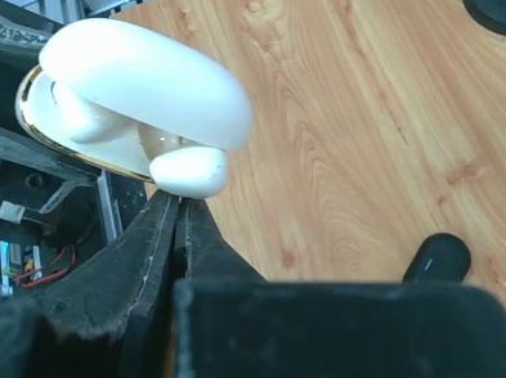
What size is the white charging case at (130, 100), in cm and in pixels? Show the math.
True size ≈ 5.0 cm
Edge pixels: (39, 65), (244, 145)
Apparent size = √((244 - 39)² + (145 - 65)²) = 220 px
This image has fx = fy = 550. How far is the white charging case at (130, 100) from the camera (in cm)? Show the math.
Depth = focal length × true size / apparent size = 550 × 5.0 / 220 = 12.5 cm
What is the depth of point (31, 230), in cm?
44.5
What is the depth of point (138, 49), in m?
0.117
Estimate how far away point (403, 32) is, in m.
0.551
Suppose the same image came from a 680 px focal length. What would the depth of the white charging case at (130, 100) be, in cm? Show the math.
Depth = focal length × true size / apparent size = 680 × 5.0 / 220 = 15.5 cm
